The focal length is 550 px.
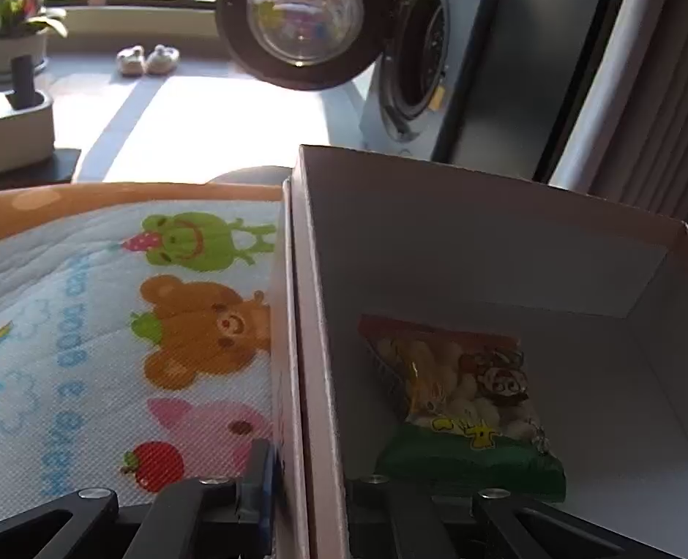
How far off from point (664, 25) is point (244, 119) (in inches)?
53.18

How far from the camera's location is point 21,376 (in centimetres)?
17.3

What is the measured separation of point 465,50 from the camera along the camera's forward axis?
1.055m

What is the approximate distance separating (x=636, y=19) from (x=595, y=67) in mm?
120

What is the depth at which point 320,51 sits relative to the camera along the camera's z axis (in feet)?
5.063

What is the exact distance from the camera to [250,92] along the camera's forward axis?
6.190ft

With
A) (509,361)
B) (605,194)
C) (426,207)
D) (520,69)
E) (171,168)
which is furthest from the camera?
(171,168)

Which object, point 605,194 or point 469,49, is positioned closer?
point 605,194

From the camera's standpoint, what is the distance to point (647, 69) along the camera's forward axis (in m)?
0.618

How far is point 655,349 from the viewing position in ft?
0.777

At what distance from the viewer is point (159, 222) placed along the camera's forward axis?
0.852ft

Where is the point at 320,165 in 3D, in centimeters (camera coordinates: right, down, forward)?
(-0.9, -4.3, 20.6)

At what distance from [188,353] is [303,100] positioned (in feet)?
6.011

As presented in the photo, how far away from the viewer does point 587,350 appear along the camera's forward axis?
0.770ft

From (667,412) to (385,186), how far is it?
0.537 feet

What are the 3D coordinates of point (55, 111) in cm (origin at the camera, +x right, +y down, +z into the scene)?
(-91.0, -56.1, 153.6)

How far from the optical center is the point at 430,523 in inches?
3.16

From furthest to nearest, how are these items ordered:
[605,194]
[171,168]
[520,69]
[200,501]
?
[171,168]
[520,69]
[605,194]
[200,501]

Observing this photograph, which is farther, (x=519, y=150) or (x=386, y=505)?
(x=519, y=150)

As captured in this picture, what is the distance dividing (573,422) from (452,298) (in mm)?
75

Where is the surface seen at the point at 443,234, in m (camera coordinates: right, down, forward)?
(0.041, -0.019, 0.224)

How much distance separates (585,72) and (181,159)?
1064 mm
